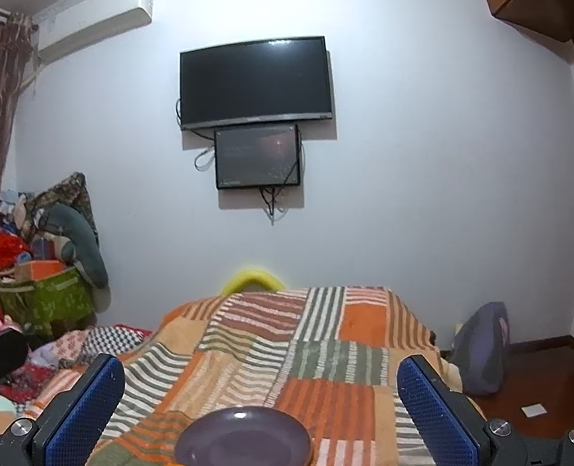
Of the point at (41, 307) and the point at (522, 362), the lower depth value goes to the point at (41, 307).
Measured point to point, the point at (41, 307) and the point at (463, 240) are 212cm apart.
In camera coordinates, the point at (479, 190) has a depth of 143cm.
The straight-line distance between the point at (479, 190) and the point at (329, 277) is 90cm.
From the lens, the point at (329, 277) is about 155cm away.
